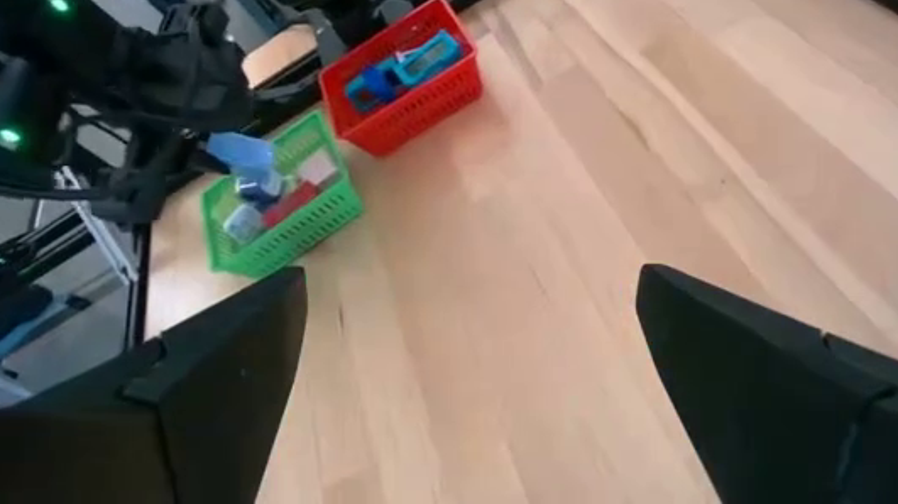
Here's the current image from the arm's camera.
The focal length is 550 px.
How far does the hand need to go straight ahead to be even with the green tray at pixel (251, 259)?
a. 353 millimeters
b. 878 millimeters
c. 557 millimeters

a

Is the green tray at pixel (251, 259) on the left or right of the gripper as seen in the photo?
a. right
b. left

b

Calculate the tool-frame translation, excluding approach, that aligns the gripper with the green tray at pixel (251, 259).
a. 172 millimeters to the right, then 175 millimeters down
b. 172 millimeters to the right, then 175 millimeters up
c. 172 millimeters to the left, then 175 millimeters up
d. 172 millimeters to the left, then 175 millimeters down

d

